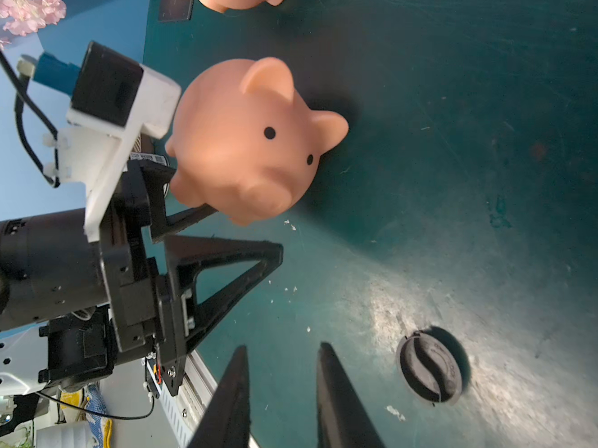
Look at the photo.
Operator: If this photo were rotated 90 degrees clockwise, would the plug end up nearer the bottom or top?
Robot: bottom
Operator: Which side of the plug, right or left as the camera sees it, would you poke so that it slides closer to the peach piggy bank?
Robot: right
